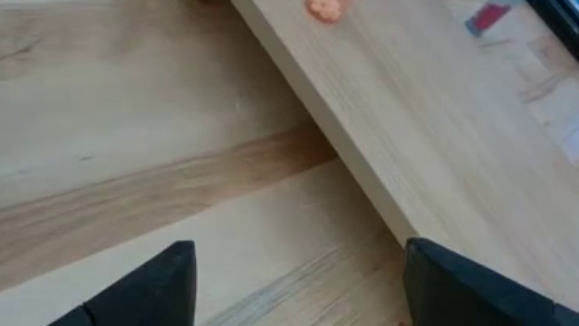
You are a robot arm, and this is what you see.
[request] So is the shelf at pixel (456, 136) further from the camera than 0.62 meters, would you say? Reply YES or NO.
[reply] NO
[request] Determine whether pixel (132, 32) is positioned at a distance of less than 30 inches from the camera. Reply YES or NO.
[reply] YES
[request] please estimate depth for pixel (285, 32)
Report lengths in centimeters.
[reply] About 27.0 centimeters from the camera.
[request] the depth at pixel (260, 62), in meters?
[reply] Its depth is about 0.321 meters.
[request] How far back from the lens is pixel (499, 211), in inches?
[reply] That's 11.4 inches.
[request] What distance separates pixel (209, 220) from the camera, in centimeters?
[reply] 23.8 centimeters, roughly.
